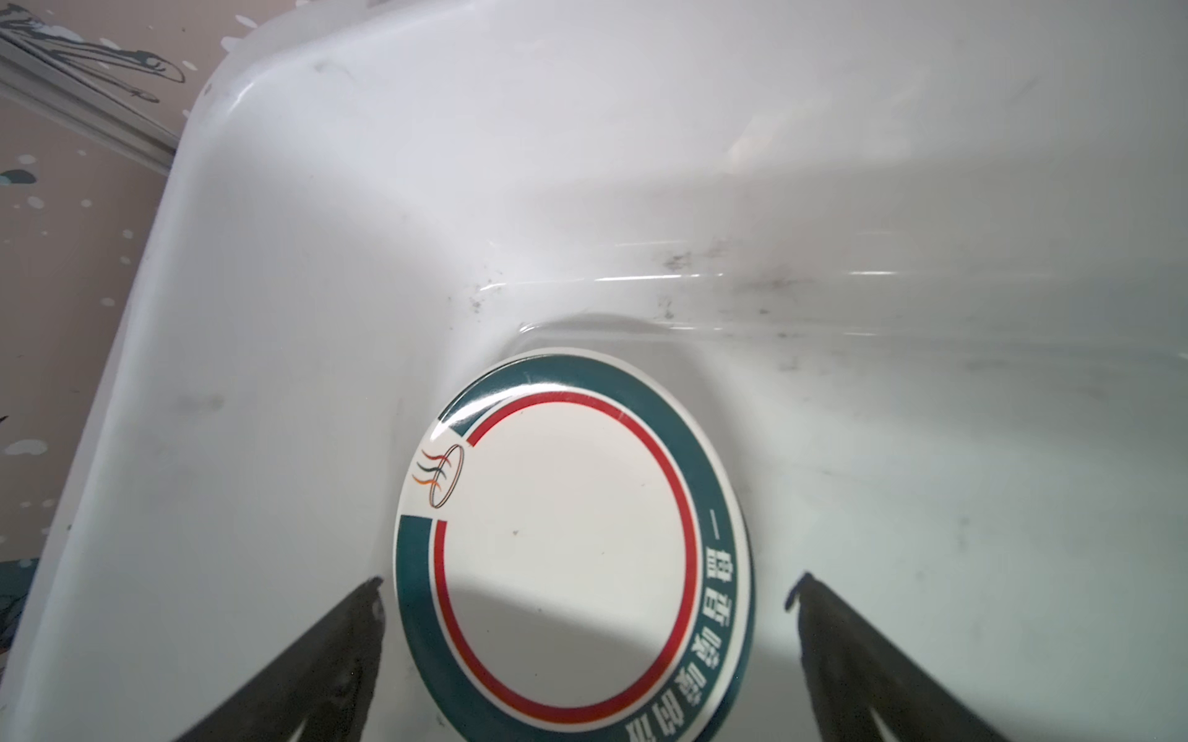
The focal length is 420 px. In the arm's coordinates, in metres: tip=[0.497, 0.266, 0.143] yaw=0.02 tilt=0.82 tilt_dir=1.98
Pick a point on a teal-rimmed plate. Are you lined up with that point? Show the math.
Teal-rimmed plate: at (566, 546)
Spot straight below the gripper: (677, 545)
Error right in the image ≈ -0.056 m
Error up in the image ≈ -0.002 m
Image right, in the arm's axes = (cos(yaw), sin(yaw)) = (cos(0.02), sin(0.02)) = (1.000, 0.020)
Image up, in the arm's axes = (-sin(yaw), cos(yaw)) = (-0.020, 1.000)
Move = error right · image right + error up · image up = -0.056 · (1.000, 0.020) + (-0.002) · (-0.020, 1.000) = (-0.056, -0.003) m
Target = tip + move = (0.497, 0.266) + (-0.056, -0.003) = (0.441, 0.263) m
Distance to move = √((-0.056)² + (-0.003)²) = 0.056 m
Lined up (within 0.02 m)? 0.056 ≥ 0.02, so no
